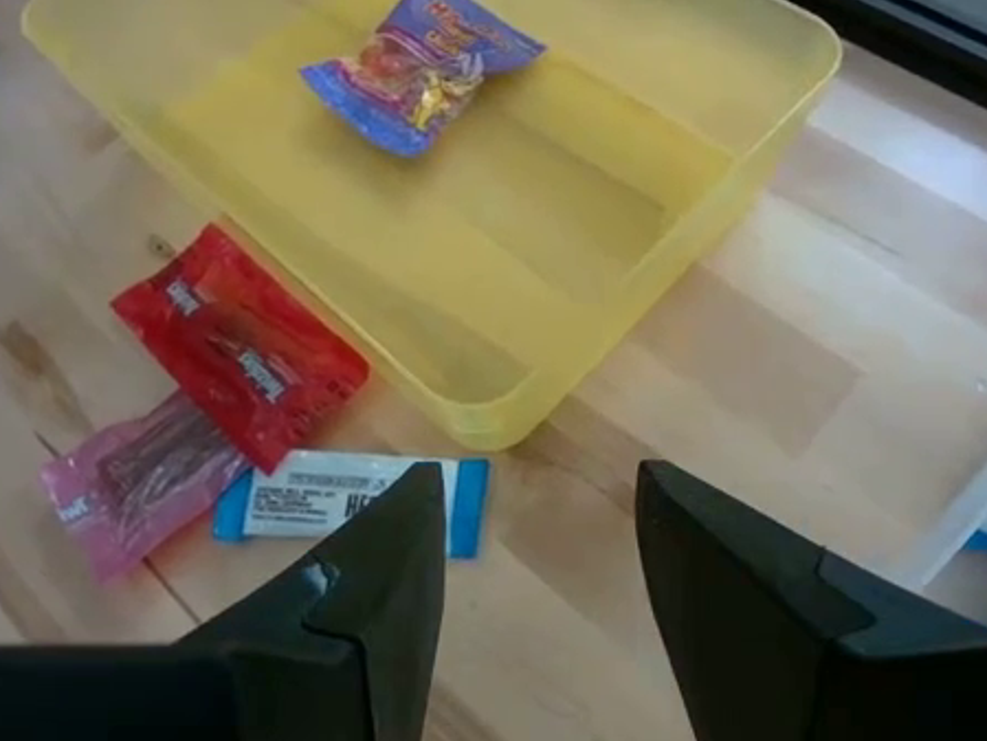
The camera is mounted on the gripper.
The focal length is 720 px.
[INFO] the red packet at (262, 363) est. width: 5 centimeters
[INFO] more distant of the pink packet at (146, 478) / the yellow bin: The yellow bin
[INFO] the yellow bin at (491, 251) to the red packet at (262, 363) dist: 10 centimeters
[INFO] the pink packet at (146, 478) breadth: 6 centimeters
[INFO] the red packet at (262, 363) camera range: 26 centimeters
